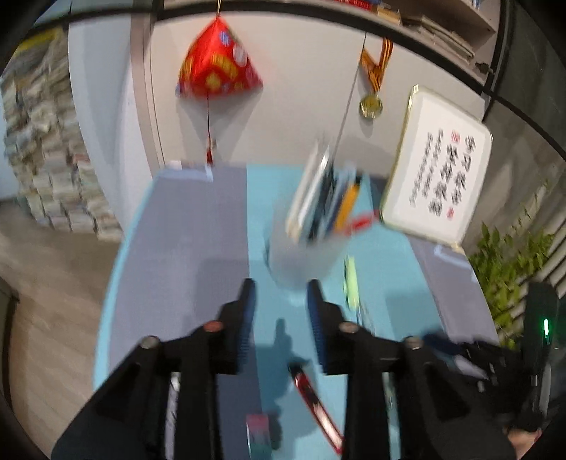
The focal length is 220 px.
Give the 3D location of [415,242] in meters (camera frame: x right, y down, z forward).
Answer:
(0.219, 0.019, 0.316)

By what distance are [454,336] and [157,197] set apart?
49.8 cm

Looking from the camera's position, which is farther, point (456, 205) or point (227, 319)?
point (456, 205)

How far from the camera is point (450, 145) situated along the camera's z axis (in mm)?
256

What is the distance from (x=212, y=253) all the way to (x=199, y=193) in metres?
0.119

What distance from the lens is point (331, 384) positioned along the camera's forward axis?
173mm

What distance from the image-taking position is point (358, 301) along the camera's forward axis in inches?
9.04

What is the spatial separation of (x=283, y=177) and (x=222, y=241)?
0.172 m

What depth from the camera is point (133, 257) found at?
9.05 inches

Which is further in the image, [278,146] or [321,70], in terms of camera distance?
[278,146]

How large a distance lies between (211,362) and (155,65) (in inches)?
23.89

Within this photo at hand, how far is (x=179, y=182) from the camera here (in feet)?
1.101

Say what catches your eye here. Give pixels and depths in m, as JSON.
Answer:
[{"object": "green pen", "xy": [351, 279], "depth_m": 0.247}, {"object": "red utility knife", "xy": [314, 403], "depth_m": 0.156}, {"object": "frosted pen cup", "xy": [301, 255], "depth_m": 0.178}, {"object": "white cabinet doors", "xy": [290, 105], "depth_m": 0.485}, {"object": "red hanging ornament", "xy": [217, 65], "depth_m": 0.288}]

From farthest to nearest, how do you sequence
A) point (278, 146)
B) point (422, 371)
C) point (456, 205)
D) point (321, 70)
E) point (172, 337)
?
point (278, 146)
point (321, 70)
point (456, 205)
point (172, 337)
point (422, 371)

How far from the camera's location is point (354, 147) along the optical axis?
0.586m

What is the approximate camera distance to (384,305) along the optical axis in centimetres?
23.8

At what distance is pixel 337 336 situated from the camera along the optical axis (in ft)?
0.250

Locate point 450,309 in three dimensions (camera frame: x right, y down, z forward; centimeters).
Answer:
(24.7, 11.7, 23.7)
